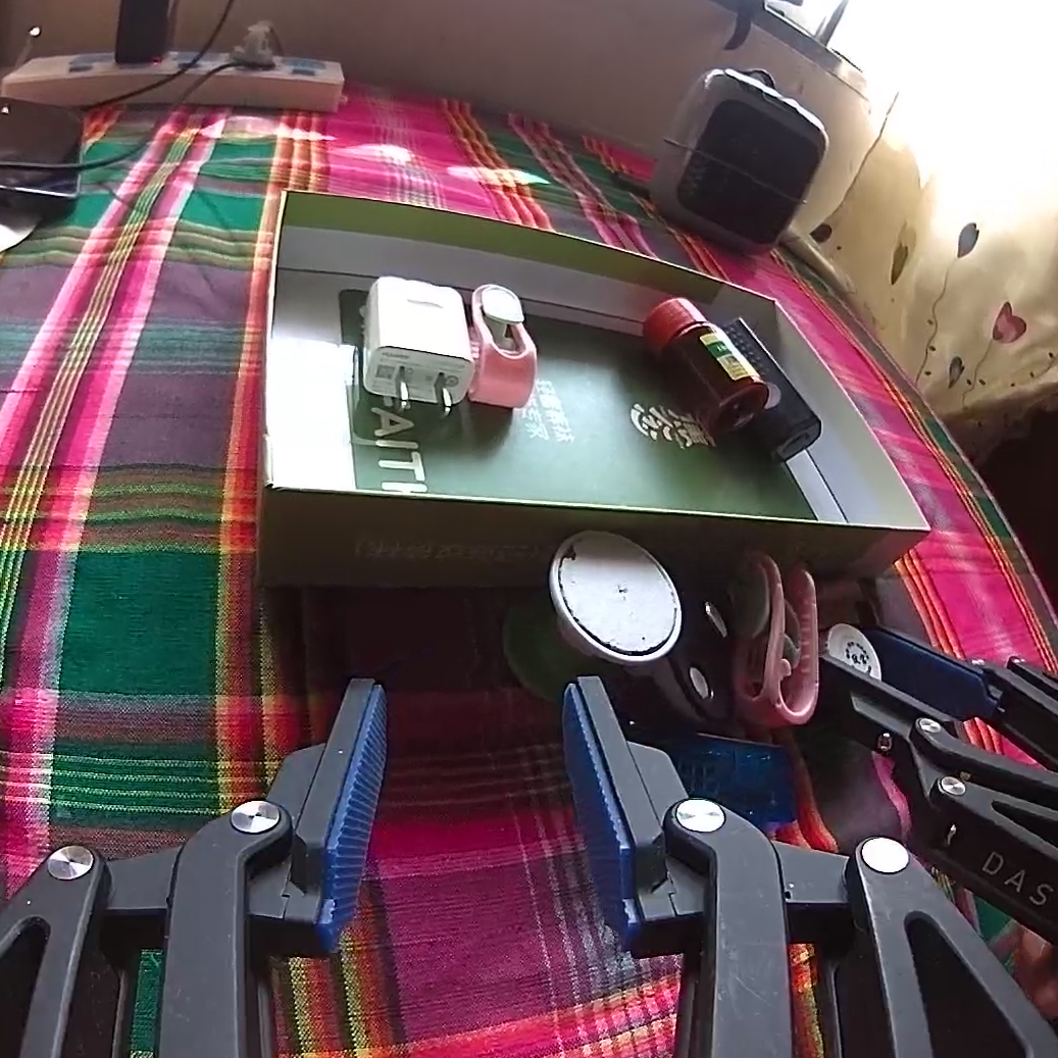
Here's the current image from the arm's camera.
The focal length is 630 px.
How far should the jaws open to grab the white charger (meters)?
0.033 meters.
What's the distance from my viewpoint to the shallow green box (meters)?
0.125 meters.
